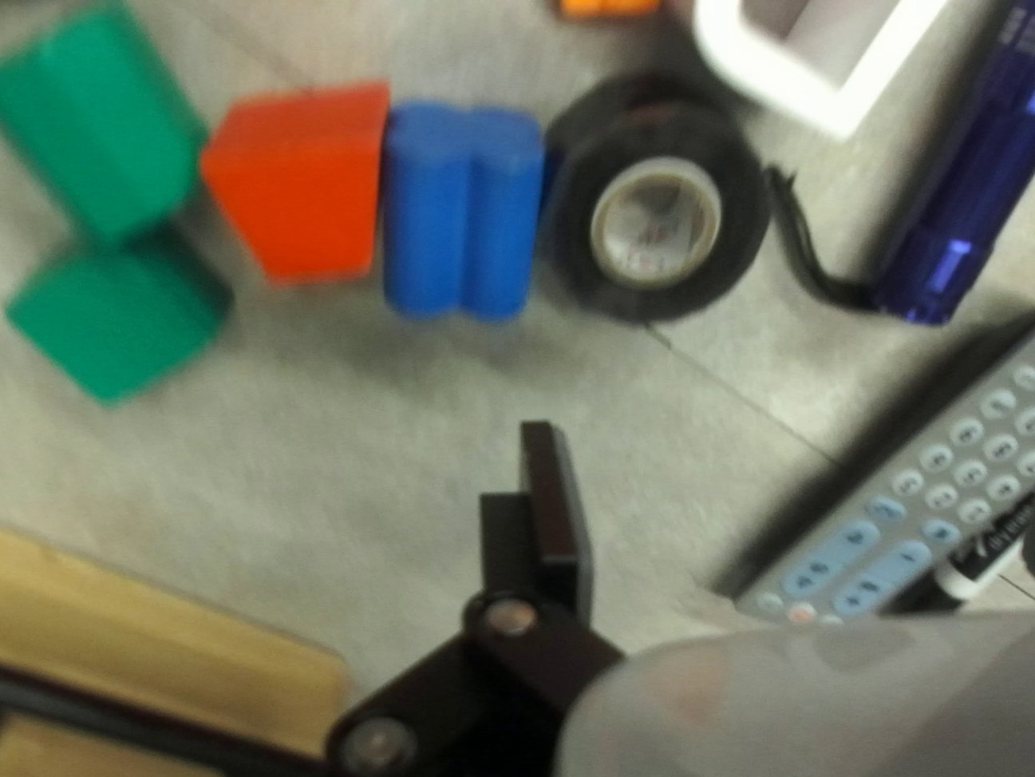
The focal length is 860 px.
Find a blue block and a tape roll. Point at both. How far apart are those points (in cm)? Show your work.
Blue block: pixel (464, 154), depth ≈ 19.0 cm
Tape roll: pixel (655, 199), depth ≈ 20.8 cm
Difference across the image ≈ 4.6 cm
Depth difference = 20.8 - 19.0 = 1.8 cm
Total distance = sqrt(difference across the image^2 + depth difference^2) = sqrt(4.6^2 + 1.8^2) = 4.9 cm
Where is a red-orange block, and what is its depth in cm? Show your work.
Position in the image: (294, 151)
Edge pixels: (290, 94), (313, 281)
Apparent span = sqrt((313 - 290)^2 + (281 - 94)^2) = 188 px
Physical span ≈ 4.4 cm
Depth = focal length * physical span / apparent span = 860 * 4.4 / 188 = 20.1 cm
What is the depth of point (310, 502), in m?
0.304
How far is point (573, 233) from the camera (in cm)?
20.9
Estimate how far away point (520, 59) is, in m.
0.210
